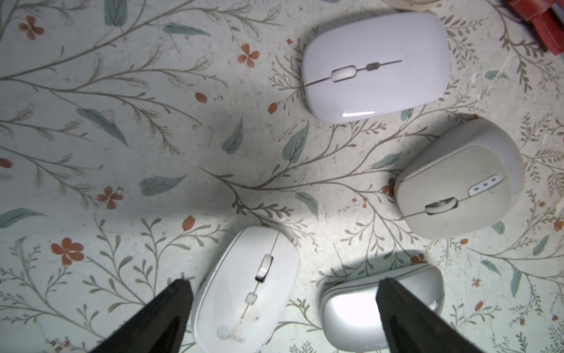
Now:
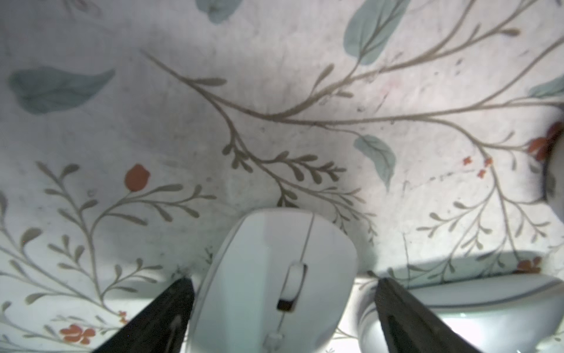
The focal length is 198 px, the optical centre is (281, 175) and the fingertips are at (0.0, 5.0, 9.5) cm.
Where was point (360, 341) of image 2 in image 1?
[322, 324]
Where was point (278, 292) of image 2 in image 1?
[256, 270]
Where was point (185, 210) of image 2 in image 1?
[211, 238]
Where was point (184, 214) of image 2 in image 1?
[210, 241]
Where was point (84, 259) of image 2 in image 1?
[151, 275]
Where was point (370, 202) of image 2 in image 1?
[309, 226]
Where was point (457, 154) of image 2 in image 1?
[348, 197]
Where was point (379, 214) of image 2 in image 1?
[316, 232]
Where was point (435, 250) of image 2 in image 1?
[356, 253]
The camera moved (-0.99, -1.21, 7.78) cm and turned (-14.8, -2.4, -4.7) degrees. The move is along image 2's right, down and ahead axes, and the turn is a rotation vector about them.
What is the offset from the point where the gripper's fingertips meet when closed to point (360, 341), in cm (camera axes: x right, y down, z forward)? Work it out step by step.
In image 1: (322, 324)
Lens distortion: small
Corrected for the turn = (322, 324) rotated by (14.8, 2.4, 4.7) degrees = (316, 259)
Parallax in y = 259 - 341 = -82 px
Pixels from centre = 259 - 175 = 84 px
Depth = (focal length · move down - pixels from centre · move ahead) / parallax = (198 · (-1.21) - 84 · 7.78) / (-82) = (-239.58 - 653.52) / (-82) = -893.1 / (-82) = 10.9 cm
Right of the camera ≈ 4.3 cm
Down from the camera ≈ 8.6 cm
Offset = (right, down, depth) - fingertips = (4.3, 8.6, 10.9) - (0.0, 5.0, 9.5) = (4.3, 3.6, 1.4) cm
Between the fingers? no
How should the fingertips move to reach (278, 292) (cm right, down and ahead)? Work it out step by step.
In image 1: (256, 270)
Lens distortion: small
Corrected for the turn = (256, 270) rotated by (14.8, 2.4, 4.7) degrees = (261, 211)
Parallax in y = 211 - 292 = -81 px
Pixels from centre = 211 - 175 = 36 px
Depth = (focal length · move down - pixels from centre · move ahead) / parallax = (198 · (-1.21) - 36 · 7.78) / (-81) = (-239.58 - 280.08) / (-81) = -519.66 / (-81) = 6.4 cm
Right of the camera ≈ -0.1 cm
Down from the camera ≈ 3.6 cm
Offset = (right, down, depth) - fingertips = (-0.1, 3.6, 6.4) - (0.0, 5.0, 9.5) = (-0.1, -1.4, -3.1) cm
Between the fingers? no
